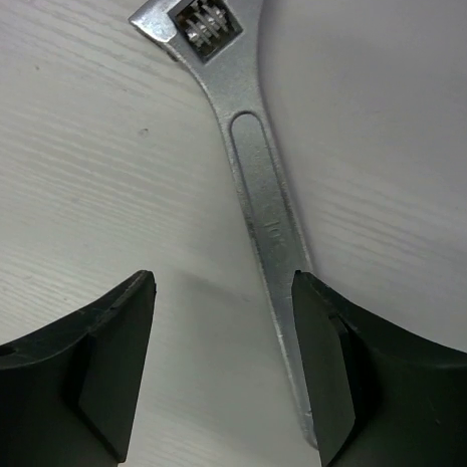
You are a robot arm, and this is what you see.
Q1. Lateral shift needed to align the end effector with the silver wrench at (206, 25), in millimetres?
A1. left 7

